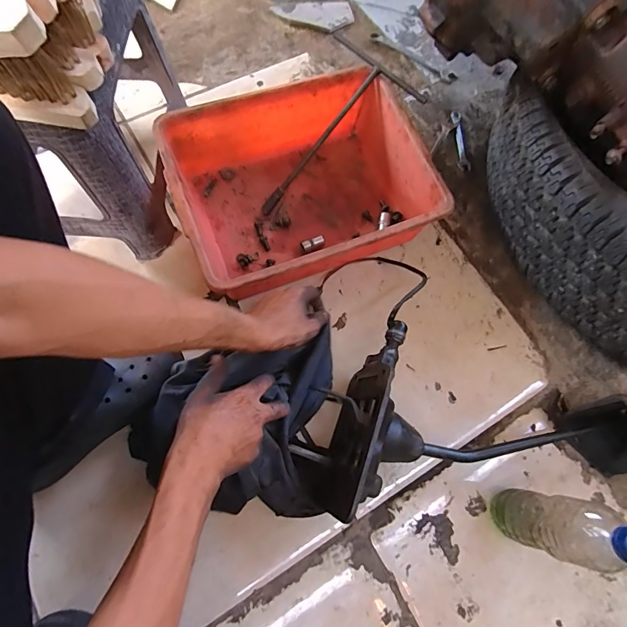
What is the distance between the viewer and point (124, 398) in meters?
0.529

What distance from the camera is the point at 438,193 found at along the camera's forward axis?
1.970 ft

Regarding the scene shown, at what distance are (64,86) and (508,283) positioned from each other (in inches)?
25.85

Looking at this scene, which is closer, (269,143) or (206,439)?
(206,439)

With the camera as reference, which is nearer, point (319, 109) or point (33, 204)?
point (33, 204)

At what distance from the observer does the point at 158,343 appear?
335 mm

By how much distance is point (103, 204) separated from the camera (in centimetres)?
52.9

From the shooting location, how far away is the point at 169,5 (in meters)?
0.852

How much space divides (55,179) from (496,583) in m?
0.944

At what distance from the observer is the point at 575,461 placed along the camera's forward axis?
59.6 cm

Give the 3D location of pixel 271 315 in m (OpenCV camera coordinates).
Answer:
(-0.049, 0.002, 0.455)

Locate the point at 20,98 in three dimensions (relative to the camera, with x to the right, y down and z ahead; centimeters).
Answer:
(-27.2, -20.0, 36.3)

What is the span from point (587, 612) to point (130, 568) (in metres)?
0.600

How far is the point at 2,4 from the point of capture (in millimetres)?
334

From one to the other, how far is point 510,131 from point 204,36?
2.115ft

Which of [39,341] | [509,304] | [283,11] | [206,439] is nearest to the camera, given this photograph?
[39,341]

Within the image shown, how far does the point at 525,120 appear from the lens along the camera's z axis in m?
0.593

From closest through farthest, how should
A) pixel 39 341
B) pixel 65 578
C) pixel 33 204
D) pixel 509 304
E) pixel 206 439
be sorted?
pixel 39 341 < pixel 33 204 < pixel 206 439 < pixel 65 578 < pixel 509 304

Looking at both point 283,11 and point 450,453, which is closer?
point 450,453

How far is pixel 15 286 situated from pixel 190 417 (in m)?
0.206

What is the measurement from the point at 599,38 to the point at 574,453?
1.891 feet

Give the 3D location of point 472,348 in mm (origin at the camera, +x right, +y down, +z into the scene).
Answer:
(262, 58, 645)

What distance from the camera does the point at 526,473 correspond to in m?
0.586
